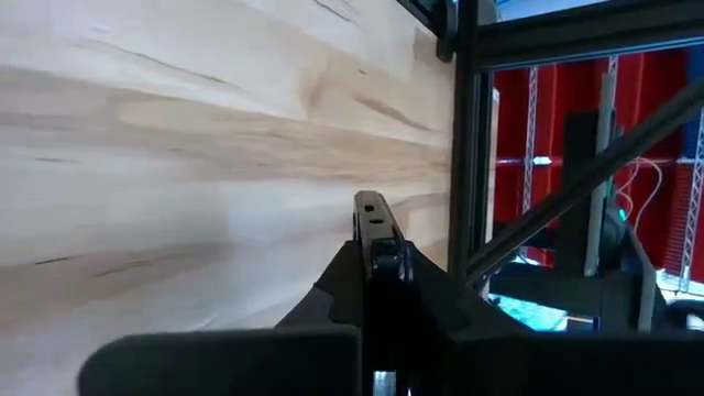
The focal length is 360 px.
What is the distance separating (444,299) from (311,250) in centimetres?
12.6

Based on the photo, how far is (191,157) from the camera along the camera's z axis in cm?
13.2

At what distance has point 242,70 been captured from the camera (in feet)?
0.49

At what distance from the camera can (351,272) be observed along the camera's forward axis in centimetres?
8.3

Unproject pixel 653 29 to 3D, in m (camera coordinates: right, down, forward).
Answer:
(0.233, -0.130, 0.273)

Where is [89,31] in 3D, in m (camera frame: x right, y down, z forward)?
(-0.076, -0.049, 0.103)

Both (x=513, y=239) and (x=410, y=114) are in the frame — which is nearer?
(x=410, y=114)

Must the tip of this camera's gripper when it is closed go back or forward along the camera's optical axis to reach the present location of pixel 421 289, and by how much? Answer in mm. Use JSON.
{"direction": "back", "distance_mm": 34}

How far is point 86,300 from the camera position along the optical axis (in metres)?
0.11

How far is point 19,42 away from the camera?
0.300 ft

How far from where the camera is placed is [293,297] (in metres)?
0.18

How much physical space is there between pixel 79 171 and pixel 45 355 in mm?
52

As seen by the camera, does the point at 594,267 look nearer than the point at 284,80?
No

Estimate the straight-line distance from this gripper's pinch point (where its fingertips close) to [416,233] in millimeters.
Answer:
195

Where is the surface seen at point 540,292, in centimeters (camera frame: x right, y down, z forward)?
(35.3, 17.5, 66.4)

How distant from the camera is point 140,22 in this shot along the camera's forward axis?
4.51 inches

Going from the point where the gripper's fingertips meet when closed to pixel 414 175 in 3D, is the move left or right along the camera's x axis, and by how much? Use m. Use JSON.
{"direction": "right", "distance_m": 0.040}

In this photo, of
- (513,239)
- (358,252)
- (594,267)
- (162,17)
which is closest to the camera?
(358,252)

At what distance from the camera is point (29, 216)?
95 millimetres

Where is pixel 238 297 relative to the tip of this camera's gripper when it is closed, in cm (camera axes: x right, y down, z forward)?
(-5.9, 2.4, 4.4)

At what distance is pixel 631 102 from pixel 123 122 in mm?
2129

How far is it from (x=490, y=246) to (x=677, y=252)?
76.64 inches

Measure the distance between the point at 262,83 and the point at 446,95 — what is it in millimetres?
229

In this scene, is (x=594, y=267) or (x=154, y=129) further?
(x=594, y=267)

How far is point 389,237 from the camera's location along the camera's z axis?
0.288 ft

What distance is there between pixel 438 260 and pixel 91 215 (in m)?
0.29

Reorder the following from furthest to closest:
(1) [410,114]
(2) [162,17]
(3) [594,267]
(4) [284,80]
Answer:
(3) [594,267] > (1) [410,114] > (4) [284,80] > (2) [162,17]
